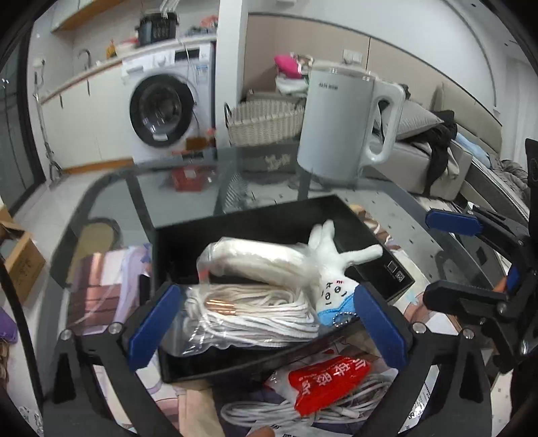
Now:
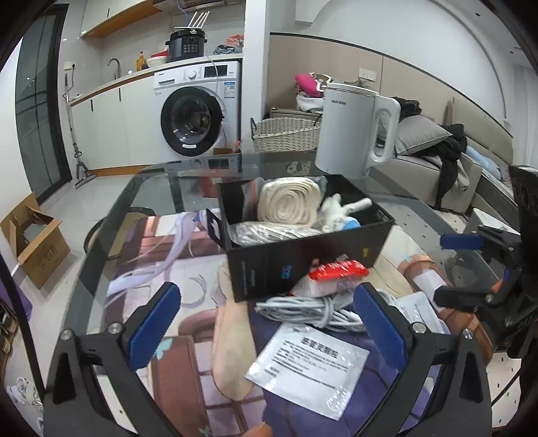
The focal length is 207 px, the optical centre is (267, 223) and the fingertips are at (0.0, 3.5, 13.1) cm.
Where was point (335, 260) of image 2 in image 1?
[326, 352]
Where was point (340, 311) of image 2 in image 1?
[331, 409]
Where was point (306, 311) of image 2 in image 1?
[286, 415]
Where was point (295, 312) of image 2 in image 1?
[271, 414]
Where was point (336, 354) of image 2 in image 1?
out of view
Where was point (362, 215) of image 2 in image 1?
[366, 265]
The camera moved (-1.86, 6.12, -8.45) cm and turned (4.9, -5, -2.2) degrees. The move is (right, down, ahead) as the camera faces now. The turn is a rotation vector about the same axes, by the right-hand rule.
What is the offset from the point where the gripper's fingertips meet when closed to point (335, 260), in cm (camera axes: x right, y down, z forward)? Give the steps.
Match in image 1: (326, 352)
Lens distortion: too large to triangulate
Depth by eye ~ 19.5 cm
Right of the camera ~ 6.7 cm
Down from the camera ~ 3.7 cm
Offset = (right, down, depth) - fingertips = (6.7, 3.7, 19.5) - (0.0, 3.5, 13.1) = (6.7, 0.2, 6.4) cm
Would closing now pinch that exact spot? no
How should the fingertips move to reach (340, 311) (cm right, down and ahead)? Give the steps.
Match in image 1: (331, 409)
Lens distortion: too large to triangulate
Depth by eye ~ 16.6 cm
Right of the camera ~ 6.5 cm
Down from the camera ~ 7.9 cm
Offset = (right, down, depth) - fingertips = (6.5, 7.9, 16.6) - (0.0, 3.5, 13.1) = (6.5, 4.4, 3.5) cm
Would closing now pinch that exact spot? no
